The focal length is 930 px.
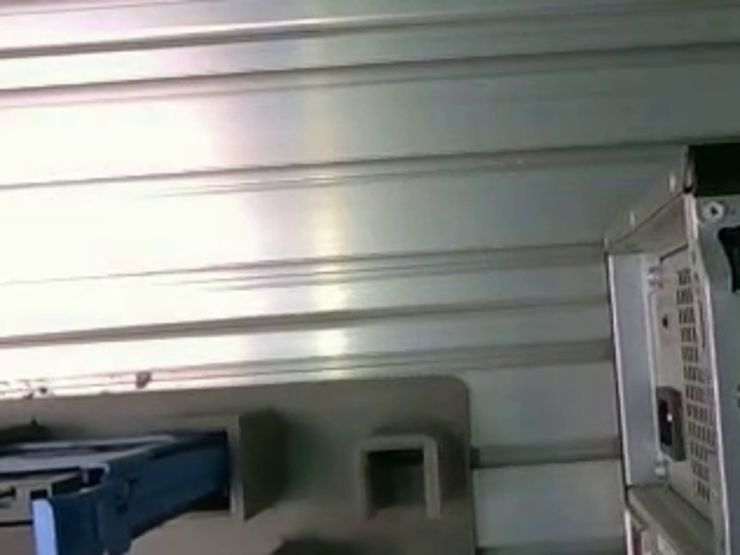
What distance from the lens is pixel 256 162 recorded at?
39.1 centimetres

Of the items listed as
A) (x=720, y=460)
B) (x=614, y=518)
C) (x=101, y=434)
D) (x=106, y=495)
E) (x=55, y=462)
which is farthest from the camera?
(x=101, y=434)

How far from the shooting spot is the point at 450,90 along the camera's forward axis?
1.251ft

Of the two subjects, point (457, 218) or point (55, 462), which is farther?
point (457, 218)

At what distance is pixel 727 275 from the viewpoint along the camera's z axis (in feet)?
0.638

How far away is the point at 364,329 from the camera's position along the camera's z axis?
38.0 centimetres

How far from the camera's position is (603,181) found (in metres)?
0.370

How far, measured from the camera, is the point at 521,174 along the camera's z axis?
1.230 feet

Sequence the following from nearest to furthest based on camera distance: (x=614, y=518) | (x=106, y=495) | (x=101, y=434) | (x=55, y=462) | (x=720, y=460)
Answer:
(x=720, y=460) < (x=106, y=495) < (x=55, y=462) < (x=614, y=518) < (x=101, y=434)

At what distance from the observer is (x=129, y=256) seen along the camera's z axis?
1.298ft

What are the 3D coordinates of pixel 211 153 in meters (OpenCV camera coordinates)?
(-0.063, -0.051, 0.394)

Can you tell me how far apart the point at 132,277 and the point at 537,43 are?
7.54 inches

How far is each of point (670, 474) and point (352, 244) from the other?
155mm

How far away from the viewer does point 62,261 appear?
1.312ft

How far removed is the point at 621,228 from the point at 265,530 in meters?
0.182

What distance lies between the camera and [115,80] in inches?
15.81

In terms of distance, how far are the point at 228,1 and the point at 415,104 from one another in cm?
8.9

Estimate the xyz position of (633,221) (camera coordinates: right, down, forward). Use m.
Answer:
(0.085, -0.018, 0.290)

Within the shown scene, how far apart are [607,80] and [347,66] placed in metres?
0.107

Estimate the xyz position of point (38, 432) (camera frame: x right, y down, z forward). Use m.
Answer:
(-0.129, 0.061, 0.389)

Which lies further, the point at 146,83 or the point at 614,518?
the point at 146,83

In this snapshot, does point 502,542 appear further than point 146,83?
No

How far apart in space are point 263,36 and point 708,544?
26.7 centimetres
